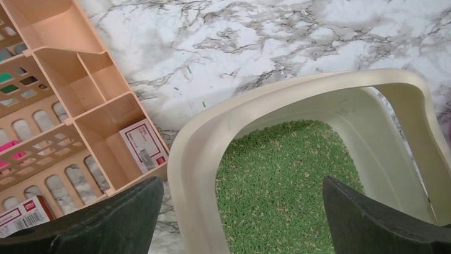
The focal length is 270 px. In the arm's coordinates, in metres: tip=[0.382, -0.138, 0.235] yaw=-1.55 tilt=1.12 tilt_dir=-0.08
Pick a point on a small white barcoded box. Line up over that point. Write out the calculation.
Small white barcoded box: at (138, 135)
Going straight down, the gripper lands at: (216, 199)
Offset right in the picture ~ -0.101 m
Offset up in the picture ~ 0.079 m
Picture right, in the arm's axes = (cos(yaw), sin(yaw)) = (cos(-1.55), sin(-1.55)) = (0.021, -1.000)
Picture up, in the arm's axes = (-sin(yaw), cos(yaw)) = (1.000, 0.021)
Move = offset right * picture right + offset up * picture up = -0.101 * (0.021, -1.000) + 0.079 * (1.000, 0.021) = (0.077, 0.103) m
Goal = tip + move = (0.382, -0.138) + (0.077, 0.103) = (0.459, -0.035) m
Length of the move = sqrt(0.077**2 + 0.103**2) = 0.129 m
Lined up to begin with (within 0.02 m)? 0.129 >= 0.02, so no
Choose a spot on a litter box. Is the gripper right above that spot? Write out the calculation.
Litter box: at (340, 104)
Going straight down, the gripper lands at: (216, 199)
Offset right in the picture ~ 0.169 m
Offset up in the picture ~ 0.130 m
Picture right, in the arm's axes = (cos(yaw), sin(yaw)) = (cos(-1.55), sin(-1.55)) = (0.021, -1.000)
Picture up, in the arm's axes = (-sin(yaw), cos(yaw)) = (1.000, 0.021)
Move = offset right * picture right + offset up * picture up = 0.169 * (0.021, -1.000) + 0.130 * (1.000, 0.021) = (0.134, -0.166) m
Goal = tip + move = (0.382, -0.138) + (0.134, -0.166) = (0.516, -0.304) m
Length of the move = sqrt(0.134**2 + (-0.166)**2) = 0.213 m
Lined up (within 0.02 m)? 0.213 >= 0.02, so no
